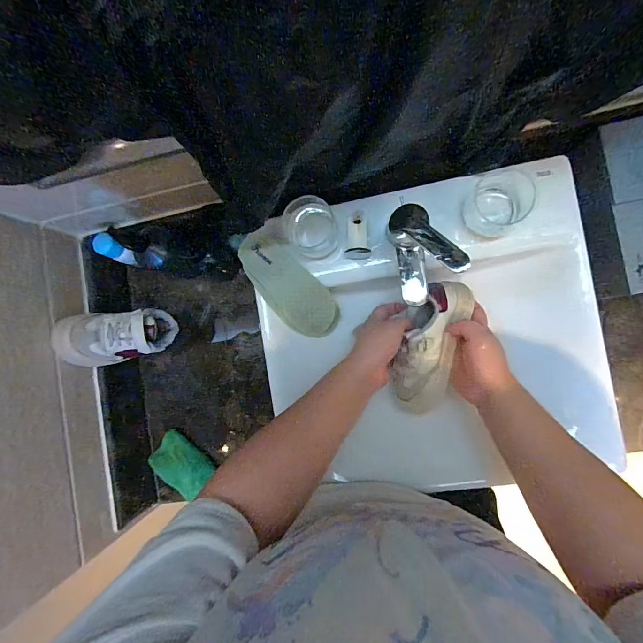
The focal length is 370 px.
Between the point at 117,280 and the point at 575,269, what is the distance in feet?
2.551

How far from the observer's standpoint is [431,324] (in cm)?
49.2

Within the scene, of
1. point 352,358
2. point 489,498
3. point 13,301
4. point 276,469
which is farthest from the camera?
point 489,498

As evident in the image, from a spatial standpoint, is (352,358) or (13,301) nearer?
(352,358)

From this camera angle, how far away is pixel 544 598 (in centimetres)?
22.6

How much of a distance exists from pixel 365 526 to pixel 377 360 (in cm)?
22.8

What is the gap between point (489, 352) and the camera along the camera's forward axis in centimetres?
45.3

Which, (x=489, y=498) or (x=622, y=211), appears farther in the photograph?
(x=489, y=498)

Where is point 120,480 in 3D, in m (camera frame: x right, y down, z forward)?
(-0.354, 0.280, 0.649)

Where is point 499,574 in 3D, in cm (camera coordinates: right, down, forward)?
(11.6, 16.5, 23.9)

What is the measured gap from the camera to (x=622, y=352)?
0.625 meters

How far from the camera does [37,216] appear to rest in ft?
1.926

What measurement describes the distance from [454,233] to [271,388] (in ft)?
1.167

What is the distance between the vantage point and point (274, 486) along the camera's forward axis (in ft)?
1.258

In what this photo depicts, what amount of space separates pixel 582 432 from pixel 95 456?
2.454ft

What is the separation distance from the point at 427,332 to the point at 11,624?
2.012 feet

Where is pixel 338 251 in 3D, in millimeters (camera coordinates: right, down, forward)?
(25, -104, 543)

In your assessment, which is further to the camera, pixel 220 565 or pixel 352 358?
pixel 352 358

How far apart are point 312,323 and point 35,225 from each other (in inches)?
18.41

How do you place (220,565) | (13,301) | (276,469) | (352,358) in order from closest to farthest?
1. (220,565)
2. (276,469)
3. (352,358)
4. (13,301)

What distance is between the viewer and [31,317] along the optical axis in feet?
1.840

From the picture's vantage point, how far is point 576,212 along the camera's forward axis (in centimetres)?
48.9

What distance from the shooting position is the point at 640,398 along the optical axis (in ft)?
2.038
